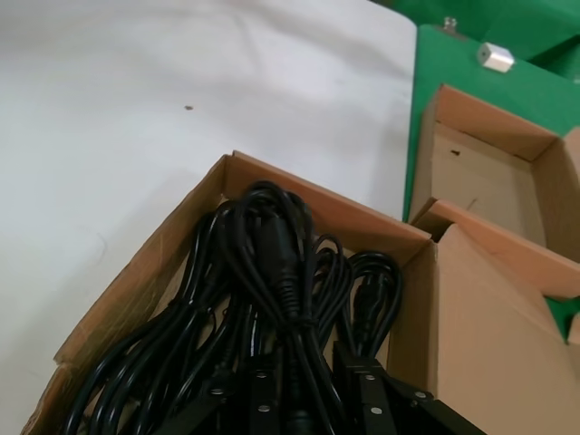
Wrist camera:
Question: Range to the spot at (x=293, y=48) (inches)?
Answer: 20.9 in.

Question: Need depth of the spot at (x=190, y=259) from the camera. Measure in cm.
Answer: 25.7 cm.

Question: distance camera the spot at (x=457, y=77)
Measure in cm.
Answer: 62.1 cm.

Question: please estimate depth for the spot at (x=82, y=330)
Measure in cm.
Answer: 18.1 cm.

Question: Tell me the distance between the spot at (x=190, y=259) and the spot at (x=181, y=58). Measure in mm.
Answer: 302 mm.

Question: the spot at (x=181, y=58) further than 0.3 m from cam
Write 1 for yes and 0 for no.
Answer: 1

